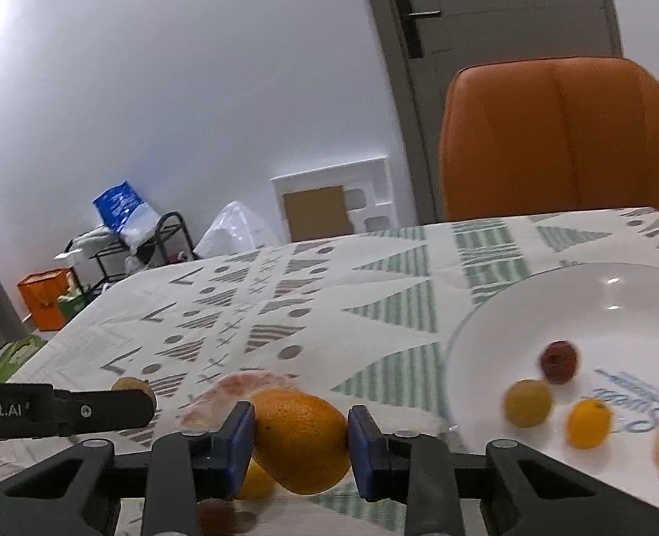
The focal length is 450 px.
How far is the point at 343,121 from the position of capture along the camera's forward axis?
1.631m

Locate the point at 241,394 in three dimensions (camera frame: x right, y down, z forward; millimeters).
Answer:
(-57, 82, 283)

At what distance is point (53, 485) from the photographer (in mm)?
68

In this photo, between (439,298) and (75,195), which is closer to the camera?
(439,298)

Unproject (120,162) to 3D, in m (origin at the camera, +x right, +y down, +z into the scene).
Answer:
(-0.948, -0.497, 1.890)

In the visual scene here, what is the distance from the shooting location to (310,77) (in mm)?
1581

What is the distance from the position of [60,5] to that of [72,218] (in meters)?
1.102

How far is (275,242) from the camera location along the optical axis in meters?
1.752

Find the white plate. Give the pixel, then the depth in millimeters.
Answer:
(656,298), 242 millimeters

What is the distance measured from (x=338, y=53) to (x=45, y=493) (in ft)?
5.478

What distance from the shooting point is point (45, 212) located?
2092mm

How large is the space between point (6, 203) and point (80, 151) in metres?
0.731

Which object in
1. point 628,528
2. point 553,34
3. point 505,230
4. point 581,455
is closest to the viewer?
point 628,528

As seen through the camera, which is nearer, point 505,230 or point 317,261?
point 505,230

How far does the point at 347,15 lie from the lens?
4.750 feet

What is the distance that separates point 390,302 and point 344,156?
140.2 cm

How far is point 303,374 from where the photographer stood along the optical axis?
30.6cm

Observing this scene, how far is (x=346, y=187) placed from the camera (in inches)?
67.56
